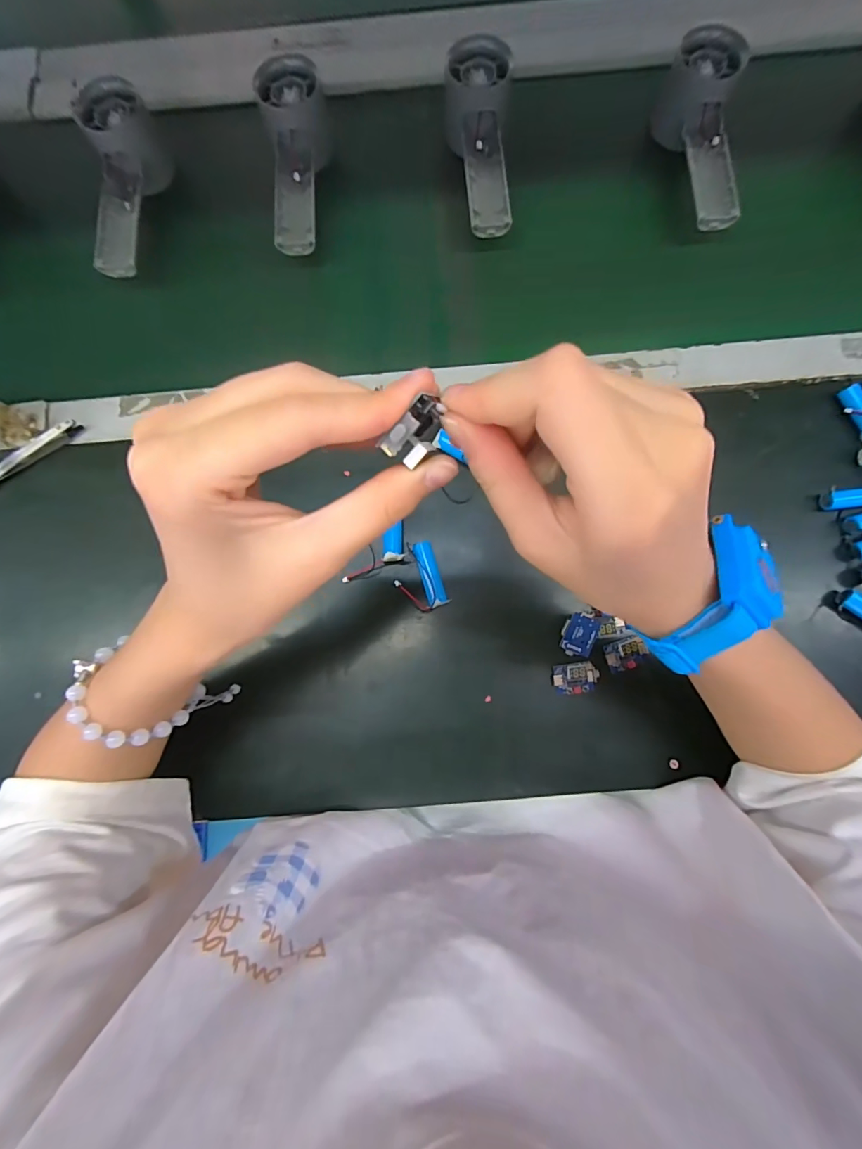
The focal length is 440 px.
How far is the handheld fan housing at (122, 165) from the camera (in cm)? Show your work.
Edges: (105, 76), (134, 276)
True size: about 17.9 cm
Size in the image = sqrt((134 - 105)^2 + (276 - 76)^2) = 202 px
Depth = focal length * true size / size in the image = 440 * 17.9 / 202 = 39.0 cm
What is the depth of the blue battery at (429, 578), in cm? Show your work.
Edges: (419, 542), (439, 606)
True size: about 5.3 cm
Size in the image = sqrt((439 - 419)^2 + (606 - 542)^2) = 67 px
Depth = focal length * true size / size in the image = 440 * 5.3 / 67 = 34.8 cm
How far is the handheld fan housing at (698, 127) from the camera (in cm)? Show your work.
Edges: (710, 23), (700, 231)
True size: about 18.1 cm
Size in the image = sqrt((710 - 700)^2 + (231 - 23)^2) = 208 px
Depth = focal length * true size / size in the image = 440 * 18.1 / 208 = 38.3 cm
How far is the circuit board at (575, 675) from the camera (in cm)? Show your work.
Edges: (551, 677), (599, 677)
True size: about 3.7 cm
Size in the image = 599 - 551 = 48 px
Depth = focal length * true size / size in the image = 440 * 3.7 / 48 = 33.9 cm
